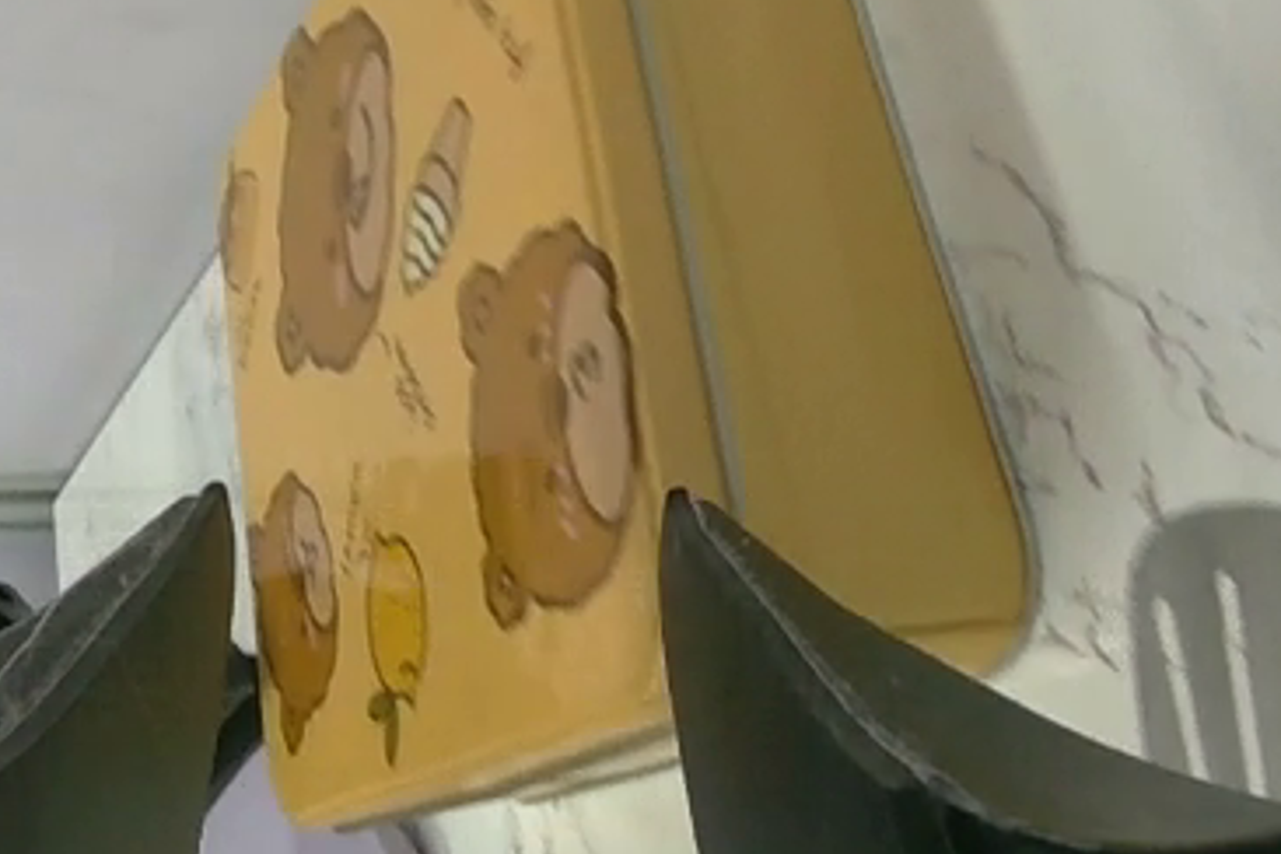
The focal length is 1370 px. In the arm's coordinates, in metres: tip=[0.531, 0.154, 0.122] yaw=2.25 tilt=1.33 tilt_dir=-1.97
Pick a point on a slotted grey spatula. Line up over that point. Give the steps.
Slotted grey spatula: pixel (1261, 701)
Spot straight below the gripper: (1117, 530)
Offset right in the image ≈ 0.022 m
Offset up in the image ≈ -0.022 m
Image right, in the arm's axes = (cos(yaw), sin(yaw)) = (cos(2.25), sin(2.25)) = (-0.628, 0.778)
Image up, in the arm's axes = (-sin(yaw), cos(yaw)) = (-0.778, -0.628)
Move = offset right · image right + offset up · image up = 0.022 · (-0.628, 0.778) + (-0.022) · (-0.778, -0.628) = (0.003, 0.031) m
New position = tip + move = (0.531, 0.154) + (0.003, 0.031) = (0.534, 0.185) m
Length of the move = √(0.003² + 0.031²) = 0.031 m
Lined up before the move (within 0.02 m)? 0.031 ≥ 0.02, so no
